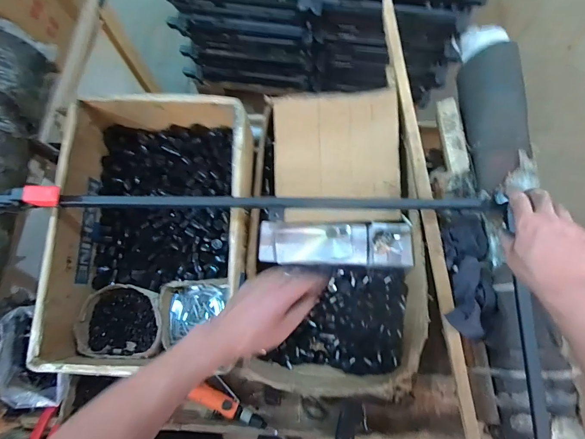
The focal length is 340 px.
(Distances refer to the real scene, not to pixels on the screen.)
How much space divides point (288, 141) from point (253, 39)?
2.838ft

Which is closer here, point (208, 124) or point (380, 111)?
point (380, 111)

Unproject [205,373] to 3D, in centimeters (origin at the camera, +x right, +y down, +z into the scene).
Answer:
(-10.6, 18.6, 41.6)

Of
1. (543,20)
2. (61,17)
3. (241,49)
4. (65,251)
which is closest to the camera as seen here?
(65,251)

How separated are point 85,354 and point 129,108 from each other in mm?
501

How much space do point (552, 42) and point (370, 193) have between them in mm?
1703

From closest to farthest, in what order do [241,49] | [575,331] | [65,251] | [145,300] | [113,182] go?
[575,331] → [65,251] → [145,300] → [113,182] → [241,49]

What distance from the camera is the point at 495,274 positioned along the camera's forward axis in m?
0.61

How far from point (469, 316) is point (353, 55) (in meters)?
1.16

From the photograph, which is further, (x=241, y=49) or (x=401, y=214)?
(x=241, y=49)

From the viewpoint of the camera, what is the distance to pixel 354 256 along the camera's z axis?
0.72m

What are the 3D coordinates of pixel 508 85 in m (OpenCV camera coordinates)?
(0.404, -0.250, 0.643)

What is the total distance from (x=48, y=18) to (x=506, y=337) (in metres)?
1.22

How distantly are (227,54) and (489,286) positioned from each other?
1.37 metres

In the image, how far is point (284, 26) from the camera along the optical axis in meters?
1.33

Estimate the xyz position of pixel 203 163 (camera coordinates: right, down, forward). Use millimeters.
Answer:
(-207, -130, 799)

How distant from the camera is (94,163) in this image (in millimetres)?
739

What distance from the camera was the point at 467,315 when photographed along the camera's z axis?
0.58 meters

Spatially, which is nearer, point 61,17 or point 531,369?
point 531,369

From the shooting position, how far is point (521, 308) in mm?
542

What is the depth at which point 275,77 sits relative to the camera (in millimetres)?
1583

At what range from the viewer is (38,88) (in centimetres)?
78.1

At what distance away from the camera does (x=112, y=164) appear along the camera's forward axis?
0.79m
